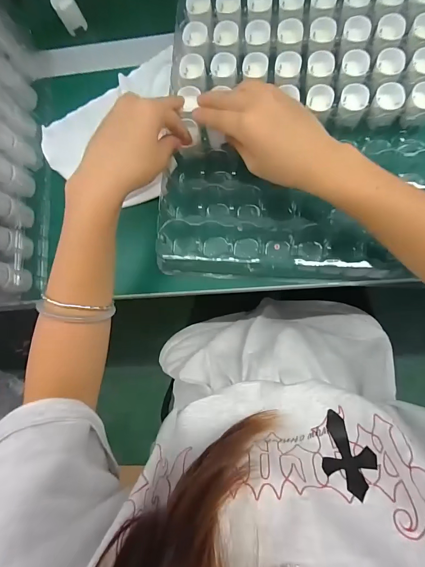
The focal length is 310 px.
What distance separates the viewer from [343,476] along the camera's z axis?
0.204m

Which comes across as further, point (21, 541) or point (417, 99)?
point (417, 99)

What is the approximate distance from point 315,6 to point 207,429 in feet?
1.566

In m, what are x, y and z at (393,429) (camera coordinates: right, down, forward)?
(0.128, 0.105, 0.206)

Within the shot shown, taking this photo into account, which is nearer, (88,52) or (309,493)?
(309,493)

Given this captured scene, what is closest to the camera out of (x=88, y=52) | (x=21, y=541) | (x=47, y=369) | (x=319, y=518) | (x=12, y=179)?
(x=21, y=541)

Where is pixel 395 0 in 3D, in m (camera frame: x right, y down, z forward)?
(0.203, -0.310, 0.355)

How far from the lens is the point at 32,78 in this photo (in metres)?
0.442

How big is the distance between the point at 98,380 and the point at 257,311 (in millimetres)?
265

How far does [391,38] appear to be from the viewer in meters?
0.350

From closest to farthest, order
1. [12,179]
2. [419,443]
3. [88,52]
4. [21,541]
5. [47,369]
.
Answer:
[21,541] → [419,443] → [47,369] → [12,179] → [88,52]

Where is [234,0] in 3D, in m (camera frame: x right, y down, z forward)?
(0.028, -0.327, 0.387)

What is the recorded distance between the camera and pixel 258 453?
0.232 meters

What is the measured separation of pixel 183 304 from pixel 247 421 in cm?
29.2

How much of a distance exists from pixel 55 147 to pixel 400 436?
0.485m

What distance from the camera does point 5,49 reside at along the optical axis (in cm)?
40.7

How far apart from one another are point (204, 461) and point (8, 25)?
20.72 inches

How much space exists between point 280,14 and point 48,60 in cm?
30.6

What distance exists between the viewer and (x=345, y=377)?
1.226 ft

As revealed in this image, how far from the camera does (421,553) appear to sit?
5.92 inches

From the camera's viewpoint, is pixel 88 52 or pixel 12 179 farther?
pixel 88 52

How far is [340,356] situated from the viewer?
39.8 centimetres

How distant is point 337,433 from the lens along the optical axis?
0.778 feet
